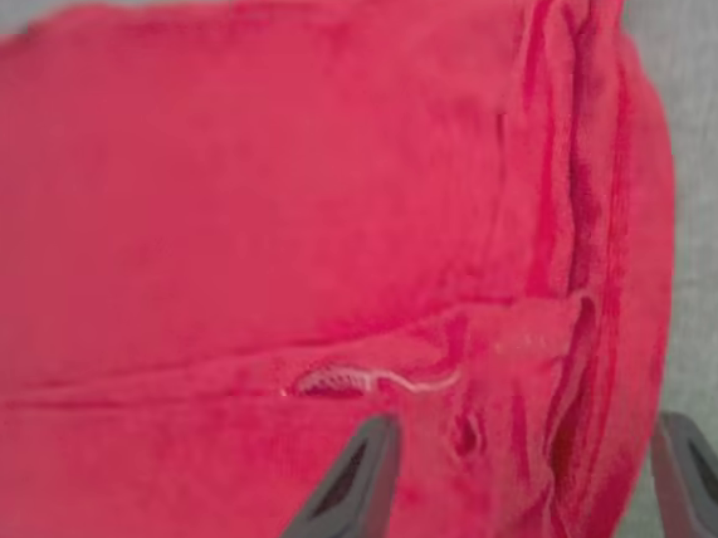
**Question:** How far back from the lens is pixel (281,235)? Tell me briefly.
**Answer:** From where the picture was taken, pixel (281,235) is about 18.8 centimetres away.

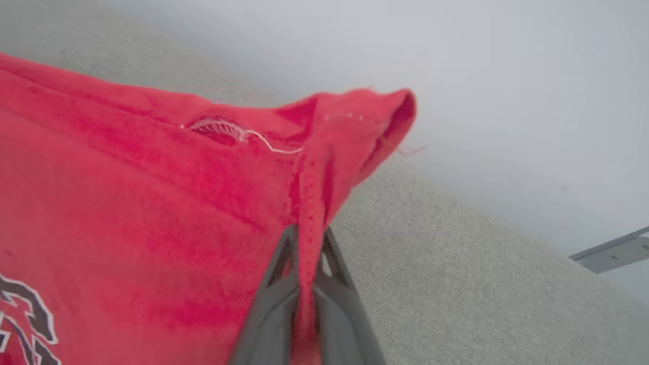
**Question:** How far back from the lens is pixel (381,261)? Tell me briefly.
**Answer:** From where the picture was taken, pixel (381,261) is about 30.7 centimetres away.

